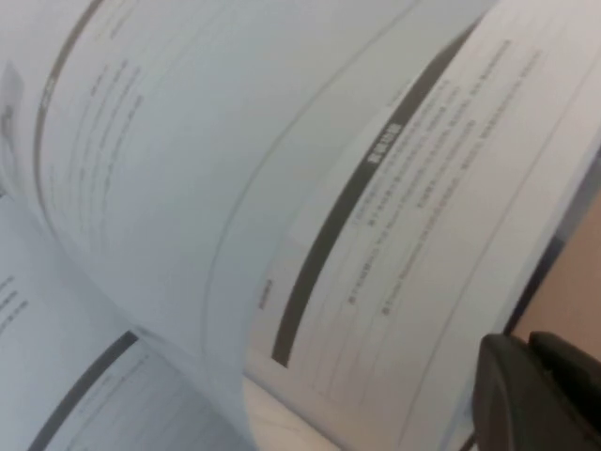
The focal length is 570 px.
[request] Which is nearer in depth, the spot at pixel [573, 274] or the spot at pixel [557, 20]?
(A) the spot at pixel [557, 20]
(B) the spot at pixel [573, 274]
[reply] (B) the spot at pixel [573, 274]
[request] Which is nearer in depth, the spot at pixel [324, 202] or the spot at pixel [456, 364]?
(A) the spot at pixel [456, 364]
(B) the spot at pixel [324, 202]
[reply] (A) the spot at pixel [456, 364]
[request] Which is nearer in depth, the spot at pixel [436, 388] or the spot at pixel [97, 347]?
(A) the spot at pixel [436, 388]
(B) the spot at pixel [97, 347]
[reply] (A) the spot at pixel [436, 388]
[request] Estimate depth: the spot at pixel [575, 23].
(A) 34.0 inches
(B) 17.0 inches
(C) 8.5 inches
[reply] (C) 8.5 inches
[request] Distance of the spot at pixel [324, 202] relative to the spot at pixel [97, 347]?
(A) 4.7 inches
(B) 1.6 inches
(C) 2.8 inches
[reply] (A) 4.7 inches
